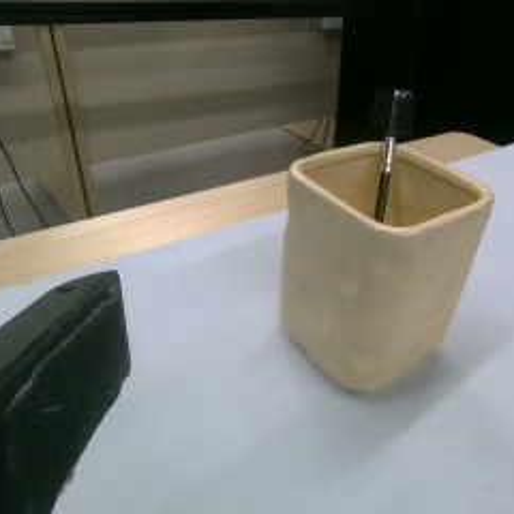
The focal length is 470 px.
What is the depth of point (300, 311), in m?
0.253
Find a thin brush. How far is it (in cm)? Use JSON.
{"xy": [399, 101], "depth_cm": 25.7}
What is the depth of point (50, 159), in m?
1.276
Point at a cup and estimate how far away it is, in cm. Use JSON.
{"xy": [375, 275], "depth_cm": 20.1}
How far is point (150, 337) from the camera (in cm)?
27.6
